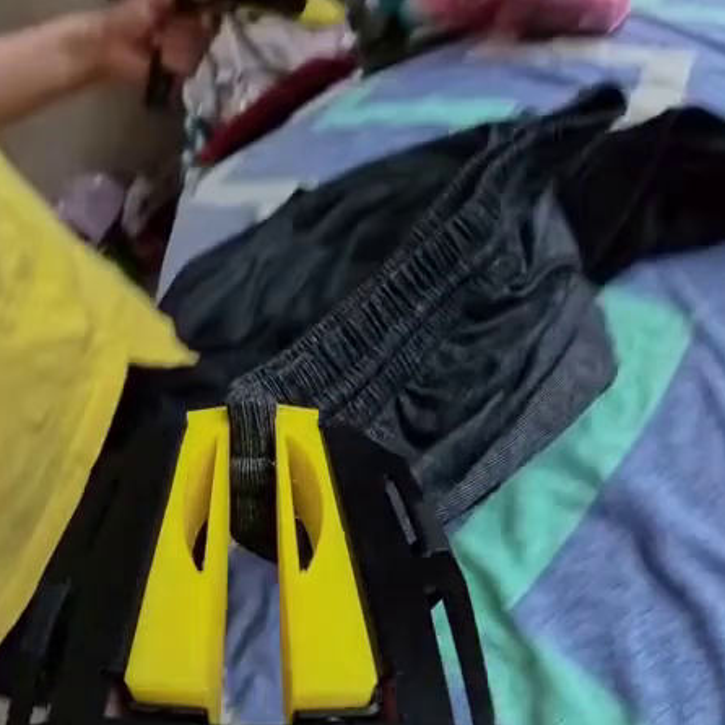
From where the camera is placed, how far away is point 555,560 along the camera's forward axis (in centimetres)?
22.0

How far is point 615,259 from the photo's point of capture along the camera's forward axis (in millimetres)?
301

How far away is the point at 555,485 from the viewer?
0.240 metres

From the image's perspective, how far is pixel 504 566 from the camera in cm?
22.4

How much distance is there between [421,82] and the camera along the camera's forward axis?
0.568 metres

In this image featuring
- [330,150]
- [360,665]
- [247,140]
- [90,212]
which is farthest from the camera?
[90,212]

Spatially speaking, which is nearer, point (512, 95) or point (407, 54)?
point (512, 95)

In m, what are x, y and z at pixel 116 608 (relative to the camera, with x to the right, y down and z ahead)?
(-0.037, 0.039, 0.057)

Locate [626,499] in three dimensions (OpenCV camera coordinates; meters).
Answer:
(0.143, 0.066, 0.220)

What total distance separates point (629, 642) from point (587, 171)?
0.313 metres

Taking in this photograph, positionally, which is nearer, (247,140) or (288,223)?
(288,223)

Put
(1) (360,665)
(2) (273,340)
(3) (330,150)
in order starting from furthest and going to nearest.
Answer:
1. (3) (330,150)
2. (2) (273,340)
3. (1) (360,665)

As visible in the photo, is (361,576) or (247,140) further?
(247,140)

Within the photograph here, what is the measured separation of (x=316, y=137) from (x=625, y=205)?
436mm

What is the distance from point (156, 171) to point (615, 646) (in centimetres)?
275.2

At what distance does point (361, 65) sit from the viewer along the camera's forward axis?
0.705 metres

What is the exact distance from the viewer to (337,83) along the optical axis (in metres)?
0.699

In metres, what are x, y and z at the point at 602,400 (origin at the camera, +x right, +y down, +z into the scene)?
(0.143, 0.019, 0.258)

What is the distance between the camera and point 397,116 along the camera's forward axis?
0.534 m

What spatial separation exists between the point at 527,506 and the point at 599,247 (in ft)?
0.602

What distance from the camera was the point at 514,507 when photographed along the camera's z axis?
241 mm

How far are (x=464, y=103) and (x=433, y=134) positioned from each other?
0.225 feet

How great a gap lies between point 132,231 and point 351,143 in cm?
206.7
